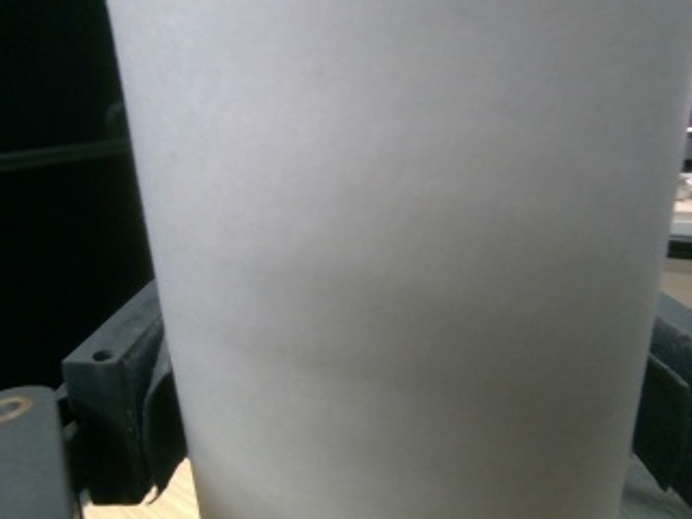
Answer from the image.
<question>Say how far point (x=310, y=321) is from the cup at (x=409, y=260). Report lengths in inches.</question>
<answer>Around 0.5 in</answer>
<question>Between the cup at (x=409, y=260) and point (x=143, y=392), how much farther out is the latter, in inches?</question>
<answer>Around 0.9 in</answer>
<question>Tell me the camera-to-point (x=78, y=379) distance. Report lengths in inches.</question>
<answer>Around 2.6 in</answer>
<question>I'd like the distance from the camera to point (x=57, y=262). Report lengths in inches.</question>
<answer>Around 44.4 in</answer>
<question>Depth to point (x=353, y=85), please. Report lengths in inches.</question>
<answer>Around 1.7 in</answer>
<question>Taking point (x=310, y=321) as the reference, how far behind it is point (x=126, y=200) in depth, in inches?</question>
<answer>Around 47.9 in</answer>
